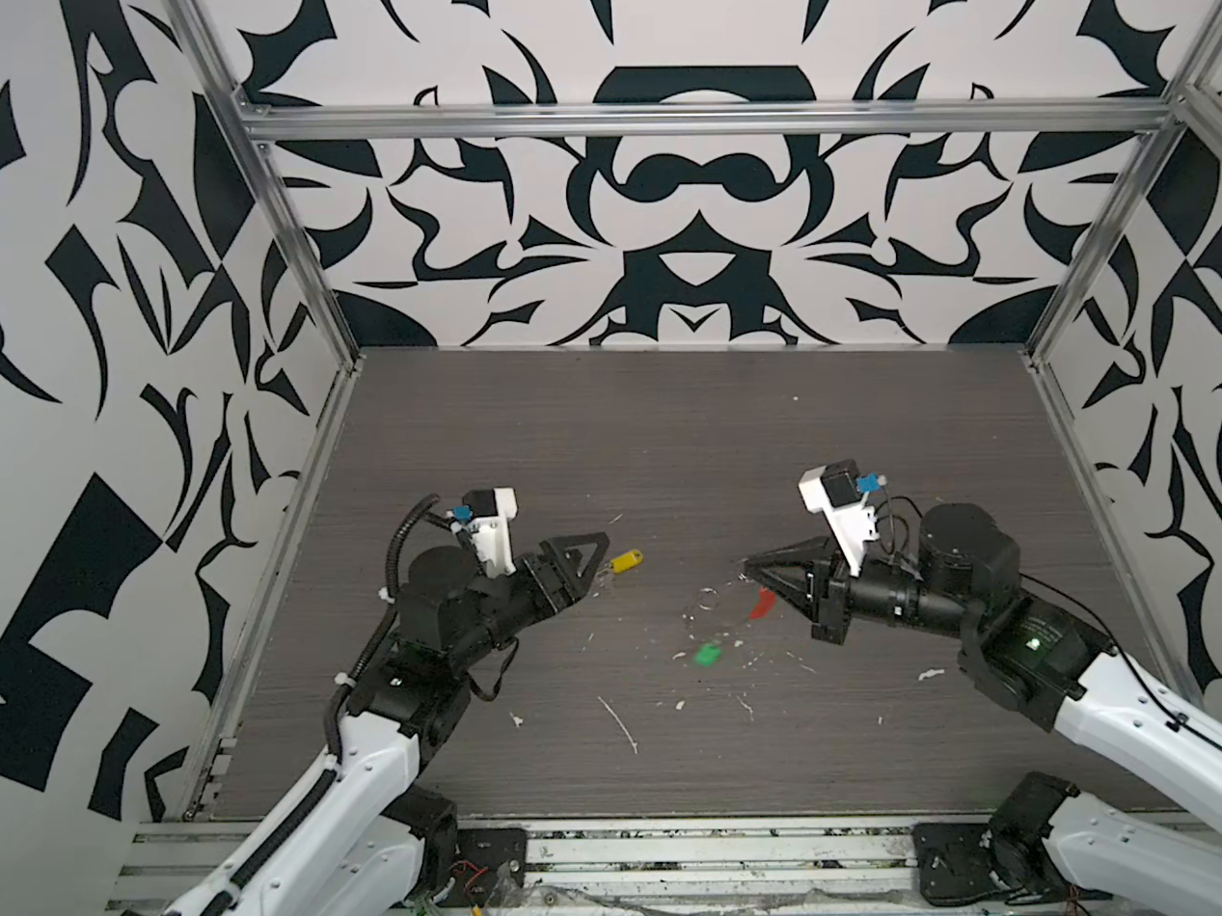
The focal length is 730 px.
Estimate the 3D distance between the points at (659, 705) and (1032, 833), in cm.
39.5
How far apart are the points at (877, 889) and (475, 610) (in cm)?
50.0
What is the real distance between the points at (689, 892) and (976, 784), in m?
0.335
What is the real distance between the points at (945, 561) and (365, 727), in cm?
46.3
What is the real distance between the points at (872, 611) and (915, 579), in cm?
4.6
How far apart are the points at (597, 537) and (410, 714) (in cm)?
24.9
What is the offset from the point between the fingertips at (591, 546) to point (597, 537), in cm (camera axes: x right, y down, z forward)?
1.0, -1.5, -3.6
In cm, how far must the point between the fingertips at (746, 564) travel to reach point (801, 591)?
5.5
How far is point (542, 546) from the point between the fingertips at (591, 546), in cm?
8.9
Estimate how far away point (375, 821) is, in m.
0.633
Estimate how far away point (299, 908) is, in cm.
47.8
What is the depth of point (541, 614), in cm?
71.7
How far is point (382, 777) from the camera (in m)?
0.543
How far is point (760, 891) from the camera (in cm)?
74.0
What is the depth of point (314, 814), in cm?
49.4
